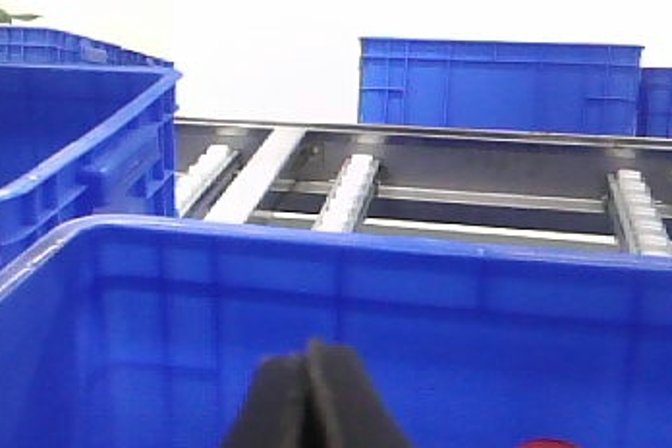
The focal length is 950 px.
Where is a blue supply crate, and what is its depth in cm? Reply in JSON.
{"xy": [431, 84], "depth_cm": 154.0}
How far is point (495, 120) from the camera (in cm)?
153.6
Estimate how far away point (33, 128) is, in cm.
84.7
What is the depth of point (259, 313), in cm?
48.4
